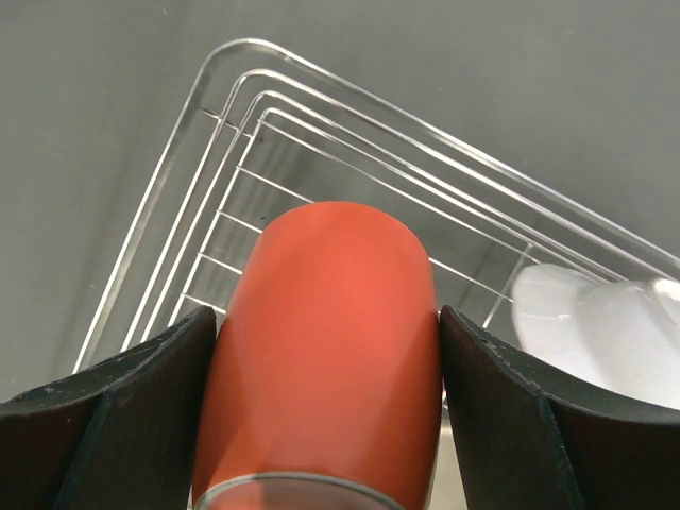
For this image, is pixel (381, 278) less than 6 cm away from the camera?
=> No.
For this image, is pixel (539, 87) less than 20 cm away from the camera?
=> No.
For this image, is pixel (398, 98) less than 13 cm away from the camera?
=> No.
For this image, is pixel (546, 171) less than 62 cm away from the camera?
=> Yes.
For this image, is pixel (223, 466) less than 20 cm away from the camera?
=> Yes.
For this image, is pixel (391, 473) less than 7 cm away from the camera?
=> No.
